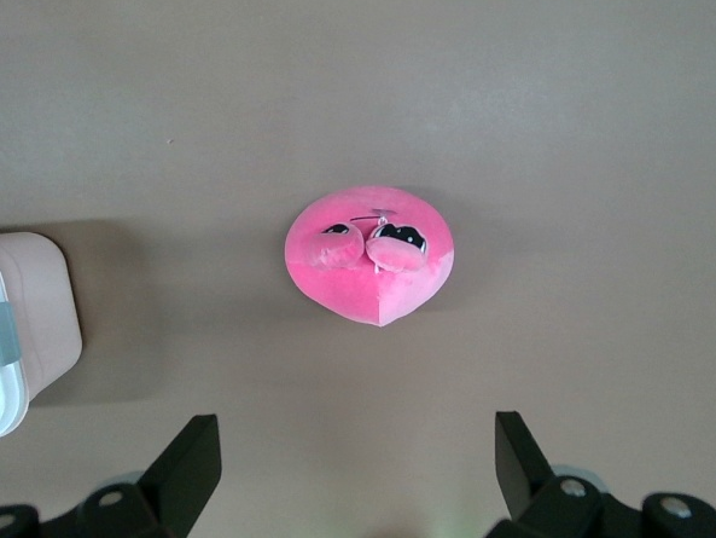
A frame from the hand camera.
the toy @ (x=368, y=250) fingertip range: 270 mm
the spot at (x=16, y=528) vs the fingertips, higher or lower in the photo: lower
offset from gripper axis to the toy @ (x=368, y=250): left 5 mm / up 28 mm
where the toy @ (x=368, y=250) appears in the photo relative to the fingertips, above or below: above
